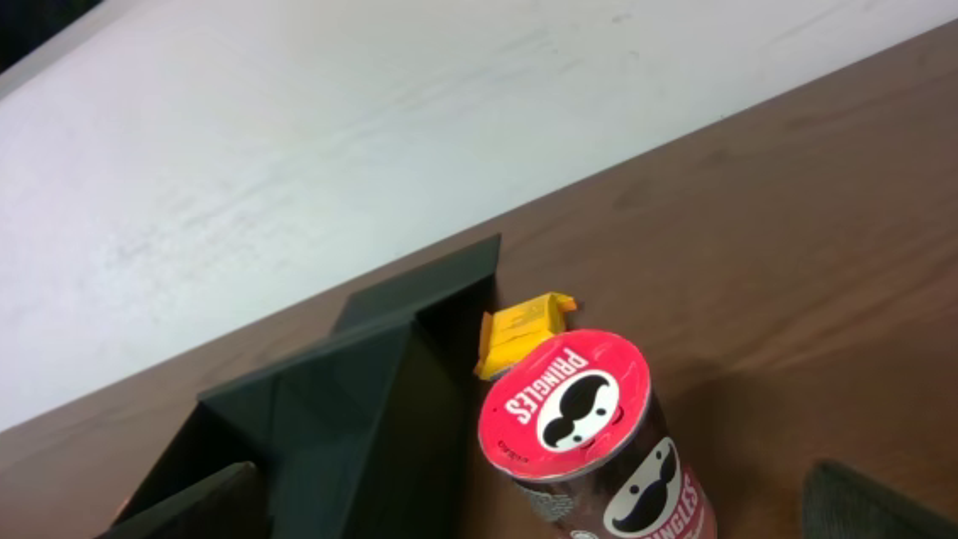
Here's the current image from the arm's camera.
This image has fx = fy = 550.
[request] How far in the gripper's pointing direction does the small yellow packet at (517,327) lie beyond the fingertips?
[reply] 28.3cm from the fingertips.
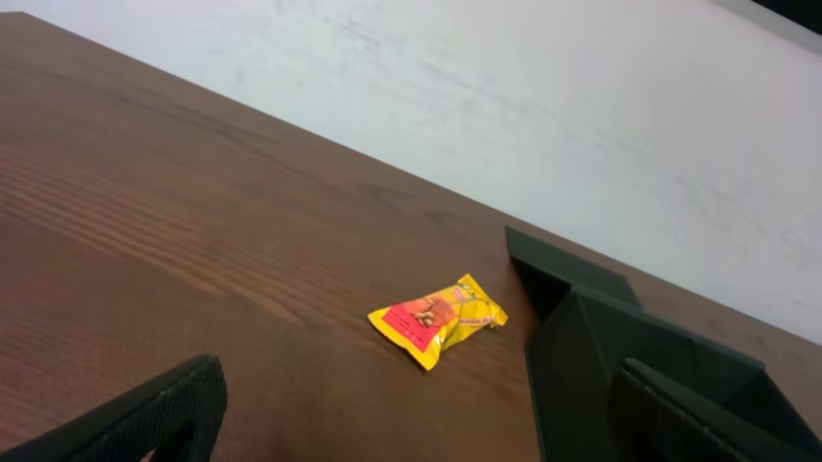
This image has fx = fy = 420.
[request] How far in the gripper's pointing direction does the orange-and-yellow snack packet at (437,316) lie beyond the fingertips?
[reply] 19.9cm from the fingertips.
